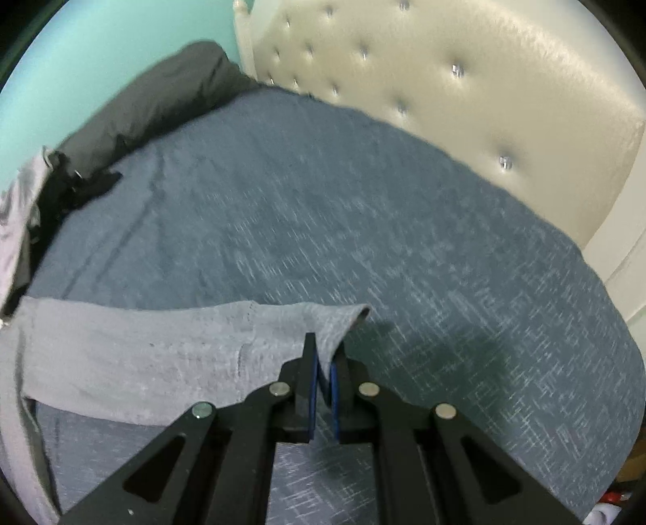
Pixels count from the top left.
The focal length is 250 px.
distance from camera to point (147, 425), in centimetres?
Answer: It's roughly 13.4 centimetres from the lens.
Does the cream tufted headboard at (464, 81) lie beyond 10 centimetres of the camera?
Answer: Yes.
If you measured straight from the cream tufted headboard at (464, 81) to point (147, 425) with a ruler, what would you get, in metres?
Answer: roughly 0.492 metres
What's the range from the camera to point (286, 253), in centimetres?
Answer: The camera is 23.2 centimetres from point (286, 253).
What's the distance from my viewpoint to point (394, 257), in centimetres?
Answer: 21.1 centimetres, roughly.
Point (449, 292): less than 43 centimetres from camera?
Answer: Yes.
